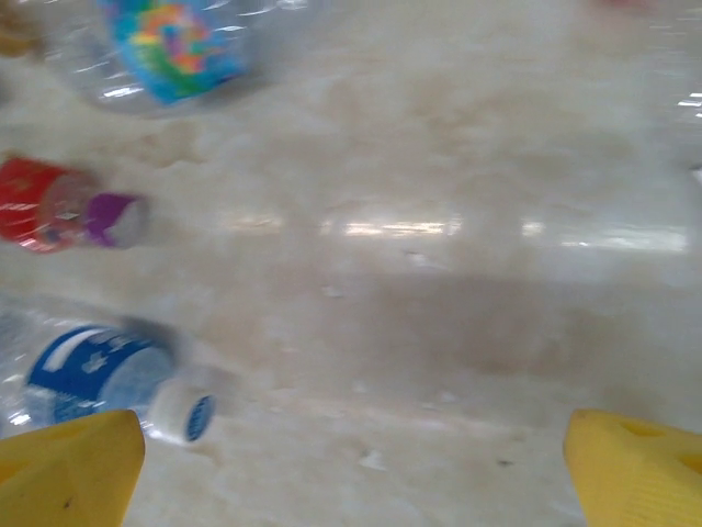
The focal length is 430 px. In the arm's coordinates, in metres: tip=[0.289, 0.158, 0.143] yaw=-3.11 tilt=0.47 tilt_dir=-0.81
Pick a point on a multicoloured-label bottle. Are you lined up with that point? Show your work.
Multicoloured-label bottle: pixel (181, 44)
Going straight down, the gripper lands at: (435, 311)
Error right in the picture ≈ -0.110 m
Error up in the picture ≈ 0.126 m
Picture right, in the arm's axes = (cos(yaw), sin(yaw)) = (cos(-3.11), sin(-3.11)) = (-1.000, -0.032)
Picture up, in the arm's axes = (-sin(yaw), cos(yaw)) = (0.032, -1.000)
Move = error right × picture right + error up × picture up = -0.110 × (-1.000, -0.032) + 0.126 × (0.032, -1.000) = (0.114, -0.122) m
Target = tip + move = (0.289, 0.158) + (0.114, -0.122) = (0.403, 0.036) m
Length of the move = √(0.114² + (-0.122)²) = 0.167 m
Lined up (within 0.02 m)? 0.167 ≥ 0.02, so no
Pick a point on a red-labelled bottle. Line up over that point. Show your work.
Red-labelled bottle: pixel (49, 203)
Going straight down, the gripper lands at: (435, 311)
Error right in the picture ≈ -0.205 m
Error up in the picture ≈ 0.057 m
Picture right, in the arm's axes = (cos(yaw), sin(yaw)) = (cos(-3.11), sin(-3.11)) = (-1.000, -0.032)
Picture up, in the arm's axes = (-sin(yaw), cos(yaw)) = (0.032, -1.000)
Move = error right × picture right + error up × picture up = -0.205 × (-1.000, -0.032) + 0.057 × (0.032, -1.000) = (0.207, -0.050) m
Target = tip + move = (0.289, 0.158) + (0.207, -0.050) = (0.496, 0.108) m
Length of the move = √(0.207² + (-0.050)²) = 0.213 m
Already lined up (within 0.02 m)? 0.213 ≥ 0.02, so no
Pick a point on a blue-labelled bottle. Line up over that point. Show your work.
Blue-labelled bottle: pixel (93, 371)
Going straight down, the gripper lands at: (435, 311)
Error right in the picture ≈ -0.167 m
Error up in the picture ≈ -0.031 m
Picture right, in the arm's axes = (cos(yaw), sin(yaw)) = (cos(-3.11), sin(-3.11)) = (-1.000, -0.032)
Picture up, in the arm's axes = (-sin(yaw), cos(yaw)) = (0.032, -1.000)
Move = error right × picture right + error up × picture up = -0.167 × (-1.000, -0.032) + (-0.031) × (0.032, -1.000) = (0.166, 0.036) m
Target = tip + move = (0.289, 0.158) + (0.166, 0.036) = (0.455, 0.194) m
Length of the move = √(0.166² + 0.036²) = 0.170 m
Already lined up (within 0.02 m)? 0.170 ≥ 0.02, so no
